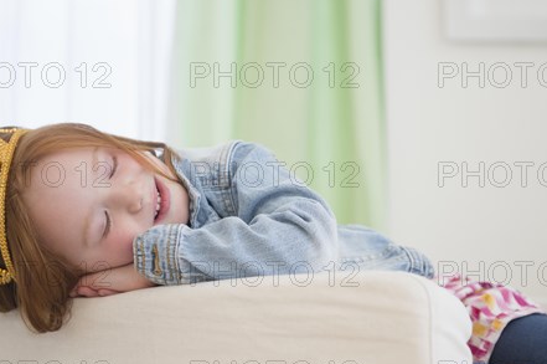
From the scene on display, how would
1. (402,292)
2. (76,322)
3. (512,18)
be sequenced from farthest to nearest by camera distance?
(512,18) → (76,322) → (402,292)

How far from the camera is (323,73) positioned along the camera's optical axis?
6.04ft

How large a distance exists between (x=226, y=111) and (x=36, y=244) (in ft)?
3.05

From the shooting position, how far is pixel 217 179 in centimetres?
107

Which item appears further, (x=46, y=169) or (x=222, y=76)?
(x=222, y=76)

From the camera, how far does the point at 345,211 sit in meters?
1.82

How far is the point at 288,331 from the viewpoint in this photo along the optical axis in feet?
2.43

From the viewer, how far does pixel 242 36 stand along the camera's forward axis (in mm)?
1873

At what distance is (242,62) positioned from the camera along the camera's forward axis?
187 cm

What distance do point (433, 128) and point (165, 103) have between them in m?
0.63

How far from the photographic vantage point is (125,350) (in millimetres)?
822

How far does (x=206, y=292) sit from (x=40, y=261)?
0.90 feet

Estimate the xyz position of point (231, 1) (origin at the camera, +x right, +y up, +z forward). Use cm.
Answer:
(-10, 42, 184)

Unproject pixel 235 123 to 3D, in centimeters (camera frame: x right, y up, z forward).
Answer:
(-9, 14, 186)

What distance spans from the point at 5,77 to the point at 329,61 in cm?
75

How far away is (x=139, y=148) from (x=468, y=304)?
52 cm

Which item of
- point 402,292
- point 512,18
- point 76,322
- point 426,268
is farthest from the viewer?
point 512,18

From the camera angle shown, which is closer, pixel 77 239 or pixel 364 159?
pixel 77 239

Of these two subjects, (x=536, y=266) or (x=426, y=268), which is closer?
(x=426, y=268)

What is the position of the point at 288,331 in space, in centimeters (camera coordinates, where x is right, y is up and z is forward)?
(1, -14, 74)

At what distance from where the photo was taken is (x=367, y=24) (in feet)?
5.88

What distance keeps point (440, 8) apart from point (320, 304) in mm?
1193

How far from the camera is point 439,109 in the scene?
1.79 meters
